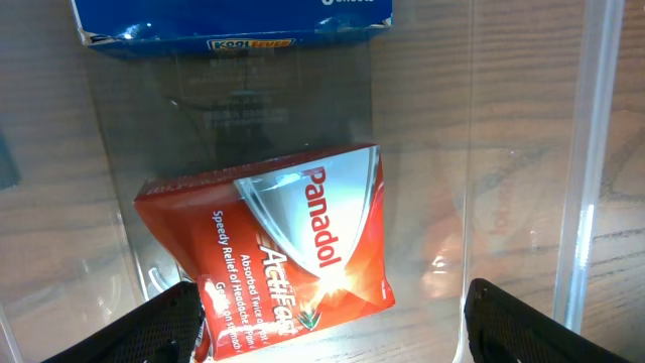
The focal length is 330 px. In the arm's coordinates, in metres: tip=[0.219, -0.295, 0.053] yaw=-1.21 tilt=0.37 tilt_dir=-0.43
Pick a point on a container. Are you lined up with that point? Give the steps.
Container: pixel (476, 90)
Spot straight below the gripper: (304, 263)
Error right in the image ~ 0.097 m
Error up in the image ~ 0.065 m
Image right, in the arm's axes = (cos(yaw), sin(yaw)) = (cos(-1.21), sin(-1.21)) = (0.353, -0.936)
Image up, in the arm's axes = (-sin(yaw), cos(yaw)) = (0.936, 0.353)
Move = error right * image right + error up * image up = 0.097 * (0.353, -0.936) + 0.065 * (0.936, 0.353) = (0.095, -0.068) m
Target = tip + move = (0.219, -0.295) + (0.095, -0.068) = (0.314, -0.363) m
Length of the move = sqrt(0.095**2 + (-0.068)**2) = 0.117 m
Lined up (within 0.02 m)? 0.117 >= 0.02, so no
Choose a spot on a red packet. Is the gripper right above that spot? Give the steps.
Red packet: pixel (267, 226)
Spot straight below the gripper: (304, 263)
Error right in the image ~ -0.013 m
Error up in the image ~ 0.014 m
Image right, in the arm's axes = (cos(yaw), sin(yaw)) = (cos(-1.21), sin(-1.21)) = (0.353, -0.936)
Image up, in the arm's axes = (-sin(yaw), cos(yaw)) = (0.936, 0.353)
Move = error right * image right + error up * image up = -0.013 * (0.353, -0.936) + 0.014 * (0.936, 0.353) = (0.009, 0.017) m
Target = tip + move = (0.219, -0.295) + (0.009, 0.017) = (0.228, -0.278) m
Length of the move = sqrt(0.009**2 + 0.017**2) = 0.019 m
Lined up (within 0.02 m)? 0.019 < 0.02, so yes
